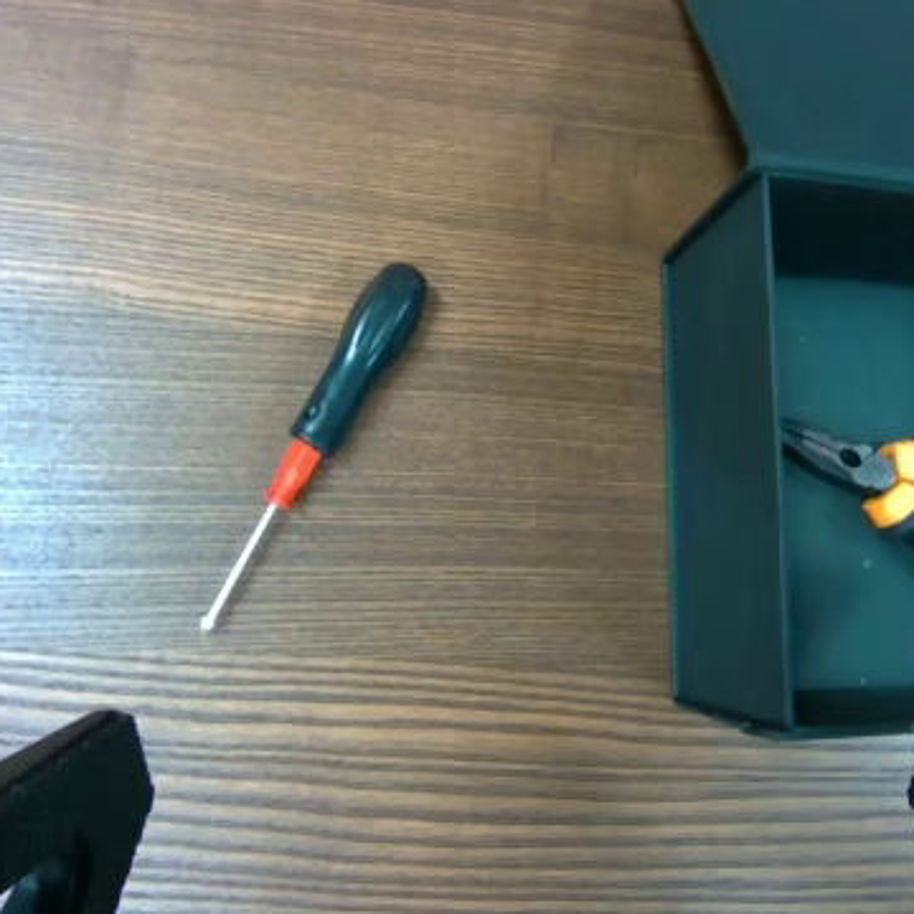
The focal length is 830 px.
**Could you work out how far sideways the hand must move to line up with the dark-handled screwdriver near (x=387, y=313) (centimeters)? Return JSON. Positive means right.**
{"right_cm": -5.3}

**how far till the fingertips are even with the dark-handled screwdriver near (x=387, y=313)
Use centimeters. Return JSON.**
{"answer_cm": 21.6}

